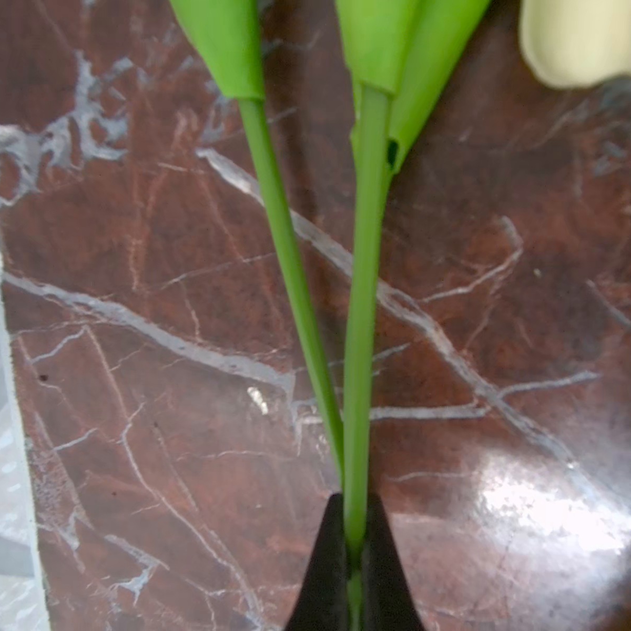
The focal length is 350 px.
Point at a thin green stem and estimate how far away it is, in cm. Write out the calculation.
Position in the image: (375, 101)
Opposite edges: (349, 558), (376, 88)
Size in the image = √((376 − 349)² + (558 − 88)²) = 471 px
Physical size ≈ 8.7 cm
Distance from the camera = focal length × physical size / size in the image = 350 × 8.7 / 471 = 6.5 cm
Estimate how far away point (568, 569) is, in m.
0.09
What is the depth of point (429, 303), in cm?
8.2
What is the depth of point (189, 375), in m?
0.11
